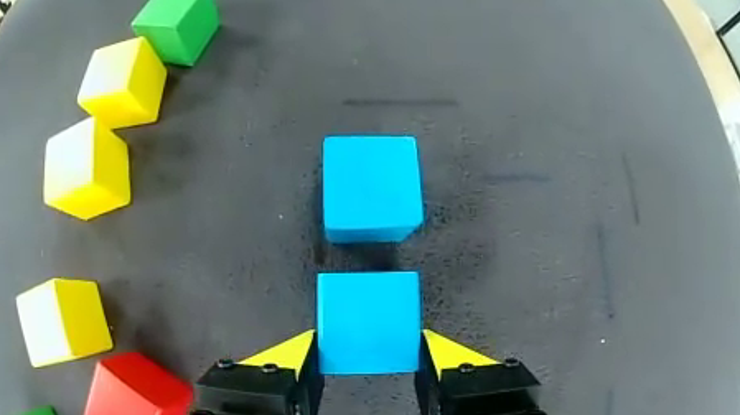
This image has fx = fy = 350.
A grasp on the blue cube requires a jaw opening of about 3.0 centimeters.
